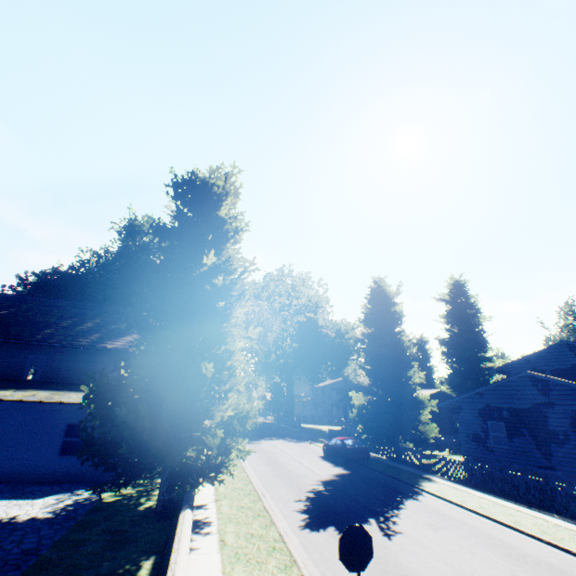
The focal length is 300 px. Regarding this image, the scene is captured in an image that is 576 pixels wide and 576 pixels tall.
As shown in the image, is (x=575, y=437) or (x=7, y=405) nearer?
(x=7, y=405)

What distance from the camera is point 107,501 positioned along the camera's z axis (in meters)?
11.8

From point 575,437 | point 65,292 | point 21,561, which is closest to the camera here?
point 21,561

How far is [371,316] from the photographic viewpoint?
2791 cm

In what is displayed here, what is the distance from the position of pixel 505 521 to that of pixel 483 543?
285cm

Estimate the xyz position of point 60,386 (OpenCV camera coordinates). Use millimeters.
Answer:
(-13917, 6055, 18149)

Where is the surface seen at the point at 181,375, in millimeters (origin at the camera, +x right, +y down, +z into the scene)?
(-4165, 3431, 11620)

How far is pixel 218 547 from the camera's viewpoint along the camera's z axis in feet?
27.6

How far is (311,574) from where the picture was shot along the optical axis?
7555 mm

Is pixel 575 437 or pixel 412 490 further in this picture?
pixel 575 437

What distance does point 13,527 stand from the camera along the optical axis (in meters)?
9.16

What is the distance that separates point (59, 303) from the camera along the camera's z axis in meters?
25.0

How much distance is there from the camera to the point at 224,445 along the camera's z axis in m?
11.4

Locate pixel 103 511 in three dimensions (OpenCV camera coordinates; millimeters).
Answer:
(-6678, 8083, 10765)

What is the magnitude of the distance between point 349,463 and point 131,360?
1924cm

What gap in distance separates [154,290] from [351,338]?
43.7 meters

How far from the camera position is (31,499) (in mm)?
11525

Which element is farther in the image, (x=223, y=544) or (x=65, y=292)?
(x=65, y=292)

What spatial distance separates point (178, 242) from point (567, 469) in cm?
2477

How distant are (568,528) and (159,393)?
640 inches

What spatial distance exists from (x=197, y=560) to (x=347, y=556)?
583cm

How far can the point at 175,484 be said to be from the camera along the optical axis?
977cm

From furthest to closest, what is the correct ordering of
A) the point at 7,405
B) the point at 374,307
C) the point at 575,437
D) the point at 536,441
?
the point at 374,307, the point at 536,441, the point at 575,437, the point at 7,405
